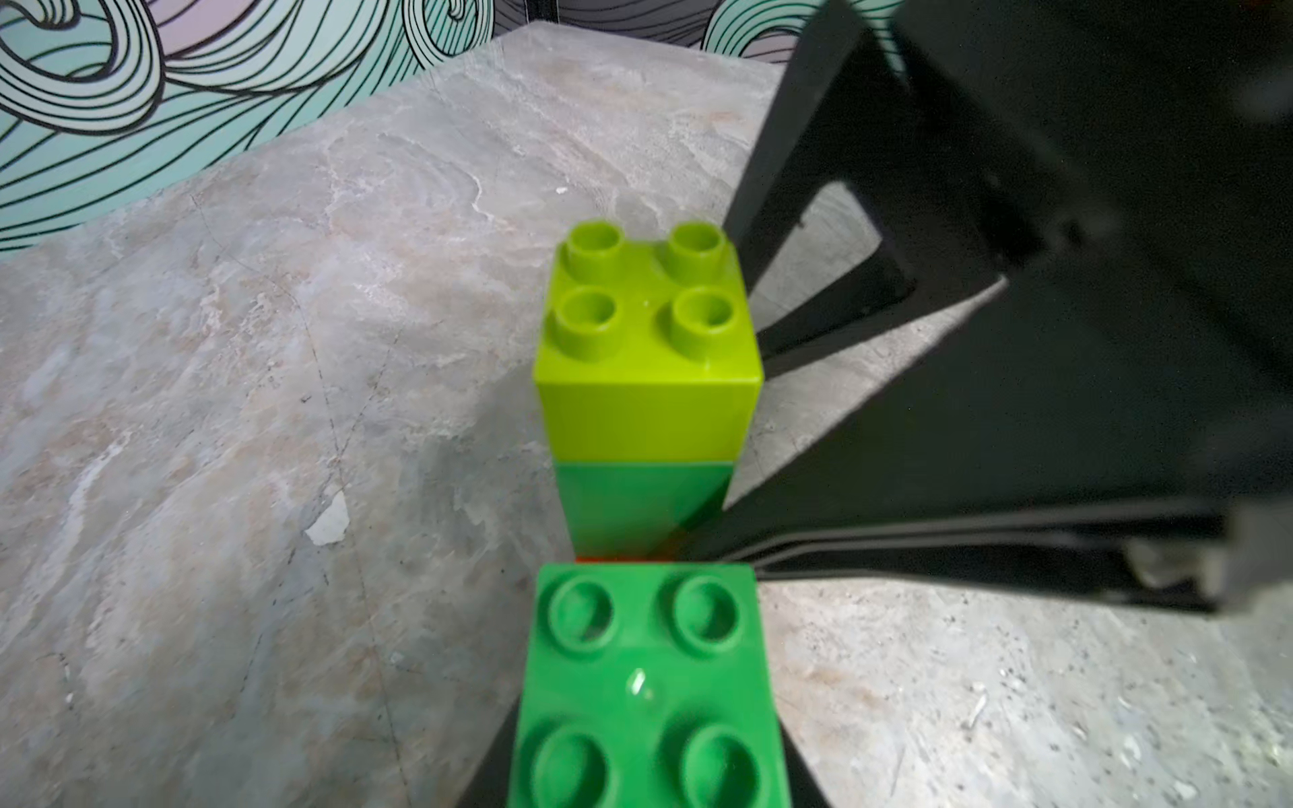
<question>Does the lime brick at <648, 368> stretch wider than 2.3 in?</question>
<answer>No</answer>
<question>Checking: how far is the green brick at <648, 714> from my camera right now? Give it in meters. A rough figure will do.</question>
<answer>Approximately 0.06 m</answer>
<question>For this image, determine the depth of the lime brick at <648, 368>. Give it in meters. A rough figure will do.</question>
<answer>Approximately 0.06 m</answer>
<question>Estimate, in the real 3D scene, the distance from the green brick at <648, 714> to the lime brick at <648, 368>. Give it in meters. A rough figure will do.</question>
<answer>Approximately 0.04 m</answer>
